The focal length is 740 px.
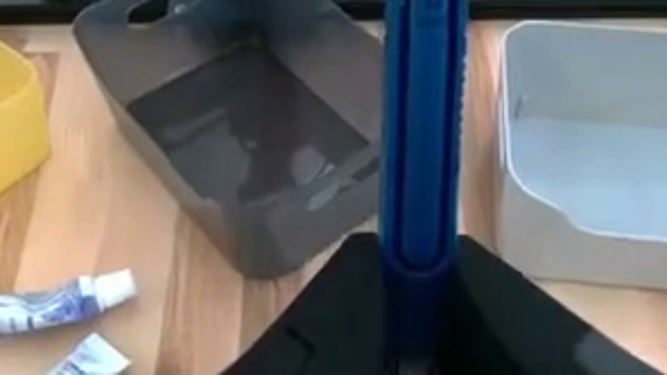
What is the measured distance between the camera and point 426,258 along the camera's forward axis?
93 mm

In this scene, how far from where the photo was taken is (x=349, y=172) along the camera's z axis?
38.5cm

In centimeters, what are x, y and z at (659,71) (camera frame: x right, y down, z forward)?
(20.6, -7.4, 45.7)

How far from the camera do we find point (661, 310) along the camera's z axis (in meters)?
0.416

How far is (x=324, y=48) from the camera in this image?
476 millimetres

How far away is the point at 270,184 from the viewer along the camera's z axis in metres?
0.466

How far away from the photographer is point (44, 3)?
1.800 feet

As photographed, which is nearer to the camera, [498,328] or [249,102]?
[498,328]

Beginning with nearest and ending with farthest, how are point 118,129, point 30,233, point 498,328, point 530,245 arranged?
point 498,328 < point 530,245 < point 30,233 < point 118,129

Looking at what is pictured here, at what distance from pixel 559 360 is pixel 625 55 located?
1.396 feet

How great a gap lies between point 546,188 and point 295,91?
0.182 meters

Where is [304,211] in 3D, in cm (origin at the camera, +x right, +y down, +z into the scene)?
(-1.5, 1.2, 38.6)

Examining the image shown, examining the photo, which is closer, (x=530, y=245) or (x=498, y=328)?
(x=498, y=328)

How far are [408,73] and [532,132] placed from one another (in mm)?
419

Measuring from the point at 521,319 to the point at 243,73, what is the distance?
1.525 ft

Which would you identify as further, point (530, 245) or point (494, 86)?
point (494, 86)

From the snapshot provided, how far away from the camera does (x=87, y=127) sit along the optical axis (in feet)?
1.626

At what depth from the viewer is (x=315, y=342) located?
2.85 inches

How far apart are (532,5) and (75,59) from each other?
347mm

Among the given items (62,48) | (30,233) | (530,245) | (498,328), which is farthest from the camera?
(62,48)

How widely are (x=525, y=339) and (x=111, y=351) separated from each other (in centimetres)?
34.9

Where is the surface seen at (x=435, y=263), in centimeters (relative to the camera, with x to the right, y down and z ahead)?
(1.3, 0.9, 9.3)

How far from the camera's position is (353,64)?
1.495 feet
